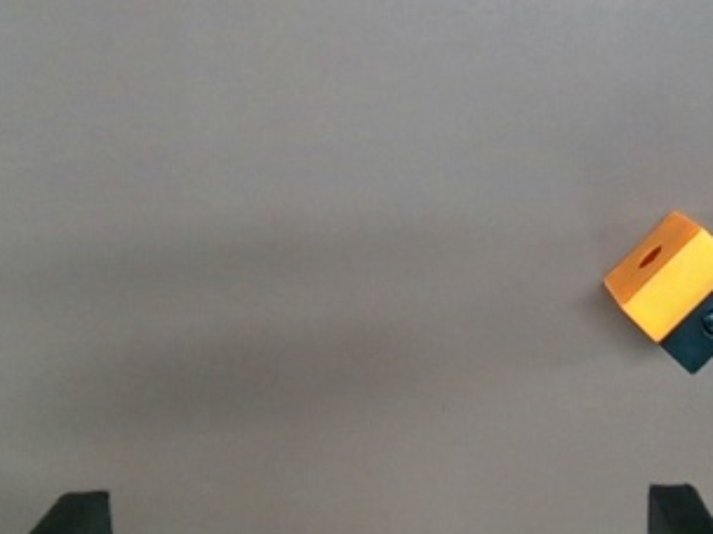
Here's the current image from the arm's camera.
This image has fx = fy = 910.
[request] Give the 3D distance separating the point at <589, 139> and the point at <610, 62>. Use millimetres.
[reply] Best guess: 55mm.
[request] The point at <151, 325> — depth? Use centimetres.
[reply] 67.6cm from the camera.
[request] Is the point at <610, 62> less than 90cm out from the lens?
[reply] yep
